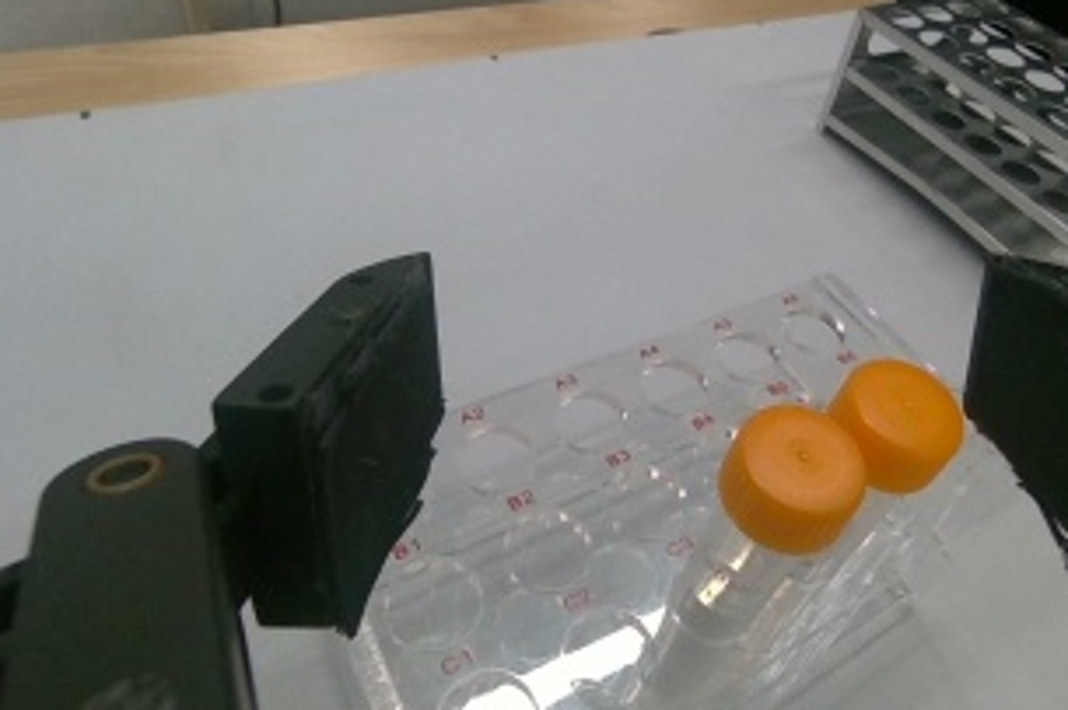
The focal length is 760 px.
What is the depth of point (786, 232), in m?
0.357
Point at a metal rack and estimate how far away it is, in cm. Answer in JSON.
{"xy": [996, 106], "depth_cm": 33.5}
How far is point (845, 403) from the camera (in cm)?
12.5
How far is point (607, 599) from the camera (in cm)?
14.8
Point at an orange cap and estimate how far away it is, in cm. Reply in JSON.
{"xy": [793, 463], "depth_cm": 11.3}
